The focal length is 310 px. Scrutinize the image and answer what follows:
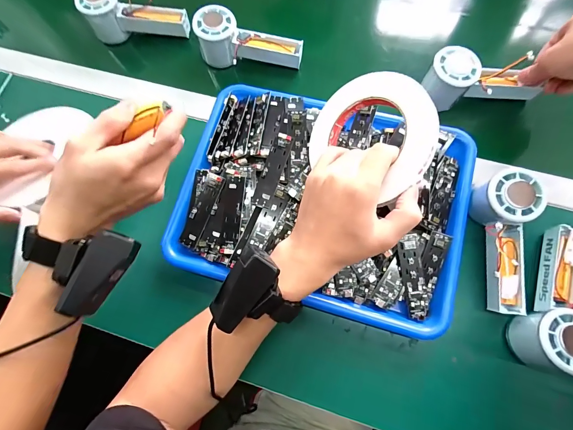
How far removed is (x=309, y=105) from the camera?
0.394m

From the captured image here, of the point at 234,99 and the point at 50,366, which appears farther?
the point at 234,99

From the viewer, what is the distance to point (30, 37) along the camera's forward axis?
4.773 feet

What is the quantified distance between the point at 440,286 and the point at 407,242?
0.201 feet

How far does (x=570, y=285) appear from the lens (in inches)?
12.38

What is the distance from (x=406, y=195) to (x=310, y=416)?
15.71 inches

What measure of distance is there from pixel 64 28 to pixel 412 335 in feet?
4.397

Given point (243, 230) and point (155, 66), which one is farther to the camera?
point (155, 66)

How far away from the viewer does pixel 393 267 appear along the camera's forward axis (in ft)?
1.125

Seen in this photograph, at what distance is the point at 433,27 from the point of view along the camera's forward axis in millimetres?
1033

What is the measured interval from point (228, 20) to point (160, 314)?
0.475 m

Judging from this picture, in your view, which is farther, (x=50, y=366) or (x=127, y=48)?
(x=127, y=48)

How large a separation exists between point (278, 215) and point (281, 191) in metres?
0.029

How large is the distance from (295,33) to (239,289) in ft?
3.217

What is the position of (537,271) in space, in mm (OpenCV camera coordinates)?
(282, 63, 341)

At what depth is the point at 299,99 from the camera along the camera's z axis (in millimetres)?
393

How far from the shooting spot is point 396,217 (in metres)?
0.256

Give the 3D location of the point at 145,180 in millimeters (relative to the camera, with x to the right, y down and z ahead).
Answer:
(-115, -28, 251)

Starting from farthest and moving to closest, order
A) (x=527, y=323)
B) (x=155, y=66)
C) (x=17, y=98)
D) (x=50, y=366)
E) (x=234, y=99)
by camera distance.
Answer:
(x=155, y=66)
(x=17, y=98)
(x=234, y=99)
(x=527, y=323)
(x=50, y=366)

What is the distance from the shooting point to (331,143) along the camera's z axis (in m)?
0.321

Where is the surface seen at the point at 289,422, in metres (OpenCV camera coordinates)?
(0.005, 0.321, 0.471)

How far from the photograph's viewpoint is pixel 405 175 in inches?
10.40

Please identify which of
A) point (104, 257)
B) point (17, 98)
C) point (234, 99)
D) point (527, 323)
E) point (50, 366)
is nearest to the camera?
point (104, 257)
